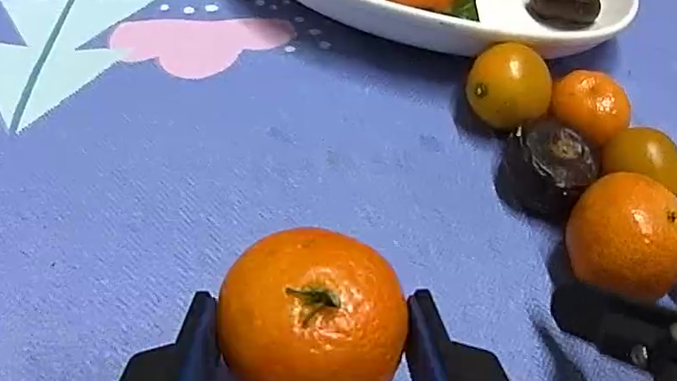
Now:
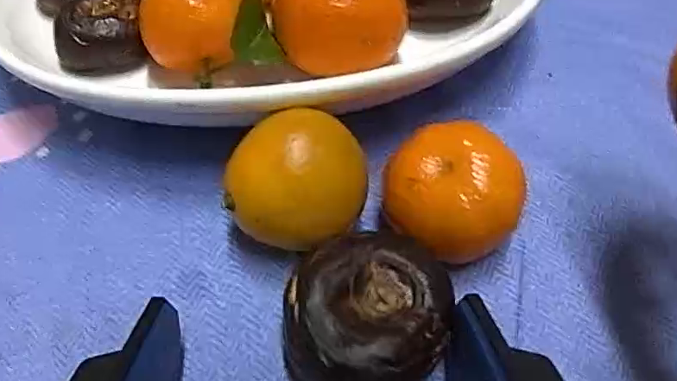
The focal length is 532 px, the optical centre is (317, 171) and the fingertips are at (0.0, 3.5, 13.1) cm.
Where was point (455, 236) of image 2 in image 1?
[595, 128]
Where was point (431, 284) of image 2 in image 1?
[590, 150]
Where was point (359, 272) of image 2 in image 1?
[555, 133]
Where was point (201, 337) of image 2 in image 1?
[444, 173]
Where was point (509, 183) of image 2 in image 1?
[624, 107]
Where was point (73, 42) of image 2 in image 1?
out of view
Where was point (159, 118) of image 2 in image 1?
[412, 35]
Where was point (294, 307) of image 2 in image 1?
[522, 145]
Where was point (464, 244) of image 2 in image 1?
[599, 134]
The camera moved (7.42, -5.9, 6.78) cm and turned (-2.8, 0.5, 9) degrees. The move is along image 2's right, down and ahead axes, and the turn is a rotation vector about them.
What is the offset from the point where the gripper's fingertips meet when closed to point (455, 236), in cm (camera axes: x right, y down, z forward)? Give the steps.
Same point in image 1: (595, 128)
Lens distortion: too large to triangulate
Estimated depth ≈ 12.7 cm
Right of the camera = (x - centre x) · depth / focal length = (455 - 317) · 12.7 / 532 = 3.3 cm
Down from the camera = (y - centre y) · depth / focal length = (236 - 171) · 12.7 / 532 = 1.6 cm
From the fingertips = (right, down, depth) - fingertips = (3.3, 1.6, 12.7) - (0.0, 3.5, 13.1) = (3.3, -1.9, -0.4) cm
Is that point where the fingertips would close? no
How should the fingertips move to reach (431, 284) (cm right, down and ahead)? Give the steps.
Same point in image 1: (590, 150)
Lens distortion: large, but it mostly cancels out here
Corrected for the turn = (590, 150) rotated by (2.8, -0.5, -9) degrees = (577, 82)
Disparity in y = 82 - 284 = -202 px
Pixels from centre = 82 - 171 = -89 px
Depth = (focal length · move down - pixels from centre · move ahead) / disparity = (532 · (-5.9) - (-89) · 6.78) / (-202) = (-3138.8 - (-603.42)) / (-202) = -2535.38 / (-202) = 12.6 cm
Right of the camera ≈ 2.8 cm
Down from the camera ≈ 2.8 cm
From the fingertips = (right, down, depth) - fingertips = (2.8, 2.8, 12.6) - (0.0, 3.5, 13.1) = (2.8, -0.7, -0.5) cm
Is that point where the fingertips would close? maybe
